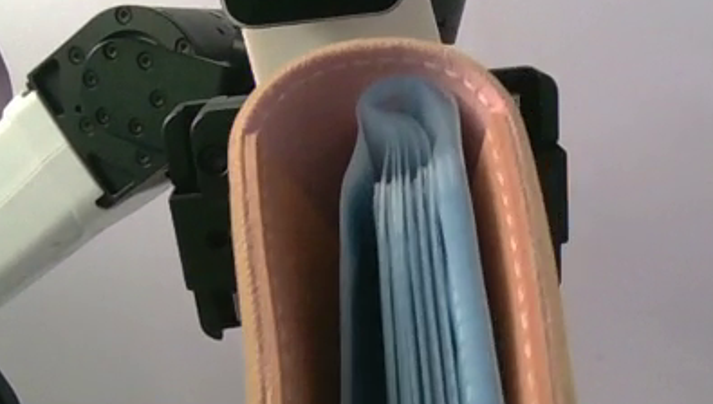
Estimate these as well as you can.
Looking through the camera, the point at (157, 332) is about 69.7 cm away.
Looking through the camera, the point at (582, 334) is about 68.6 cm away.
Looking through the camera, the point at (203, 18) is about 28.5 cm away.
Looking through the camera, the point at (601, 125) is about 65.8 cm away.
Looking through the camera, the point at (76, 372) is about 70.7 cm away.
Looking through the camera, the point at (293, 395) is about 7.1 cm away.
